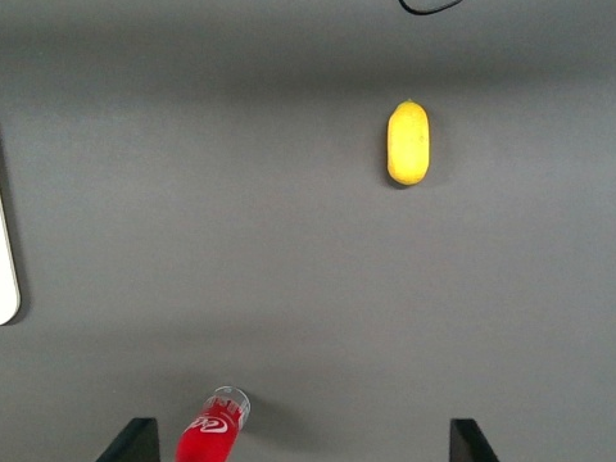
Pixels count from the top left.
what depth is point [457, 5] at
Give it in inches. 21.3in
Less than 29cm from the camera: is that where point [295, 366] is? no
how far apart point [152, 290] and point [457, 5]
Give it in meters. 0.458m
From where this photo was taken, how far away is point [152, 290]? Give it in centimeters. 59.7cm
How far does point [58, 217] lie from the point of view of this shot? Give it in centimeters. 59.7cm
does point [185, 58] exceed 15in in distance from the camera yes
